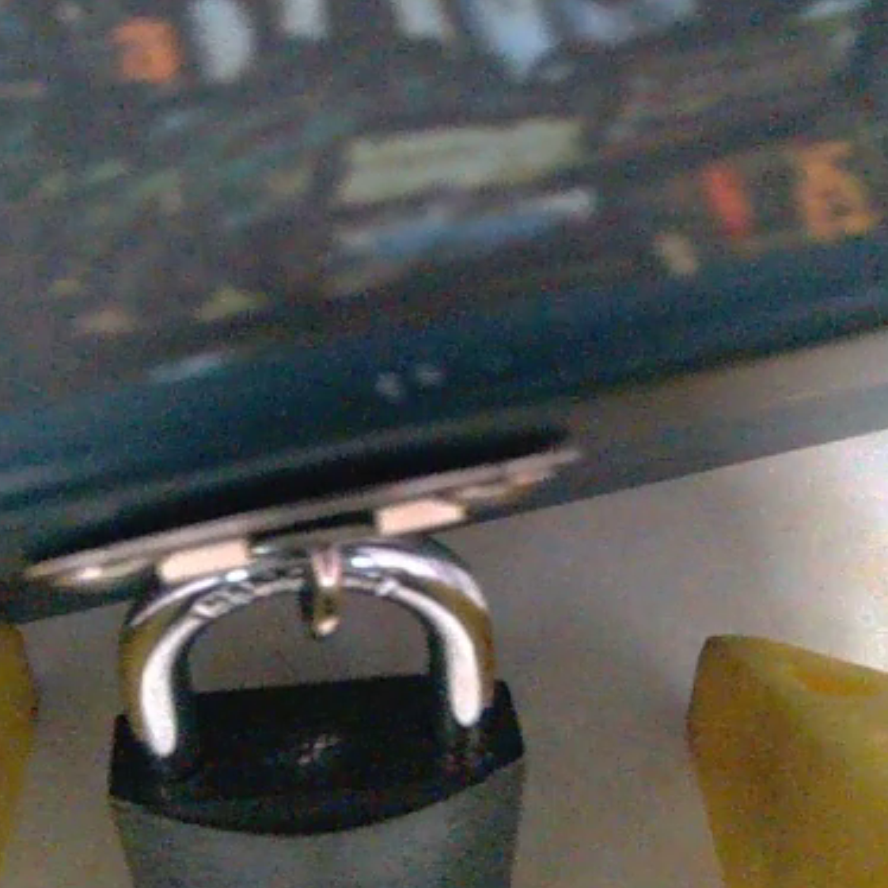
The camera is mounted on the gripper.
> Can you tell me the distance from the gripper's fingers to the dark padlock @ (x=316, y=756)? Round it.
About 0.02 m from the dark padlock @ (x=316, y=756).
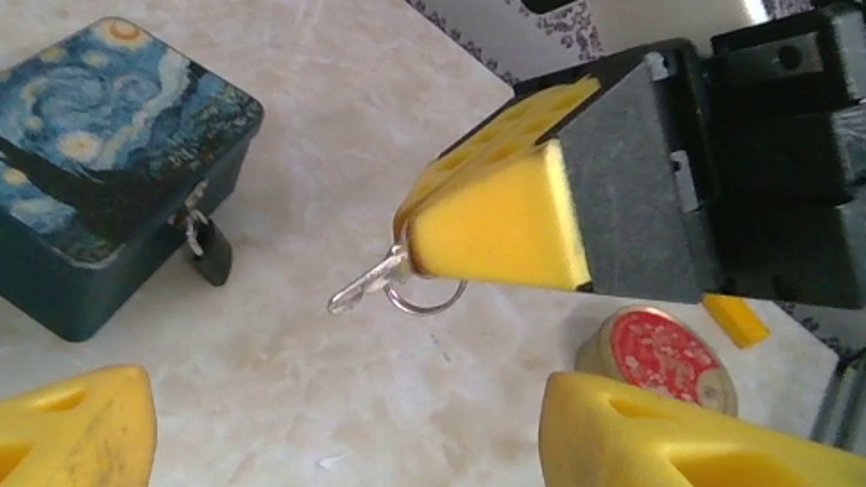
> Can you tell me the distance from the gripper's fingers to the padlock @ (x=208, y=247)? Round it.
About 0.34 m from the padlock @ (x=208, y=247).
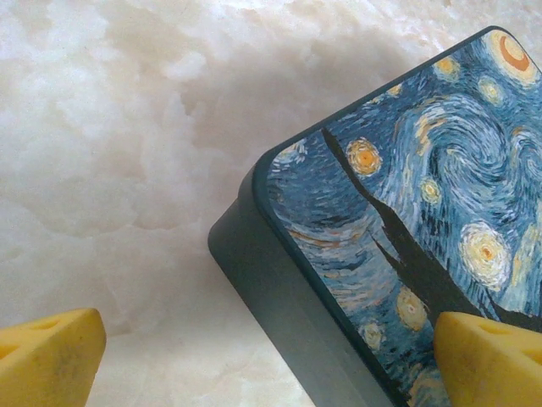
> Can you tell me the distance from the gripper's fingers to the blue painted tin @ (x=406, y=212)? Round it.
About 0.06 m from the blue painted tin @ (x=406, y=212).
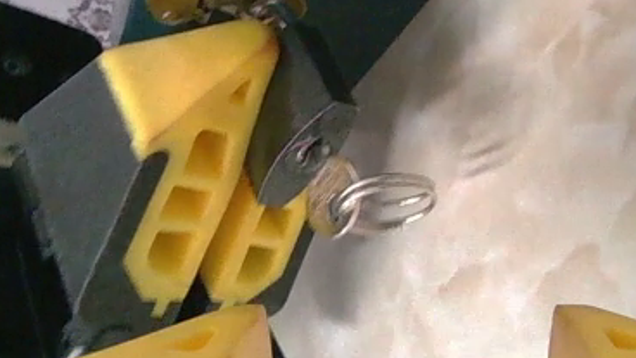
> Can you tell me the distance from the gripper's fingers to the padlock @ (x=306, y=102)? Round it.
About 0.06 m from the padlock @ (x=306, y=102).
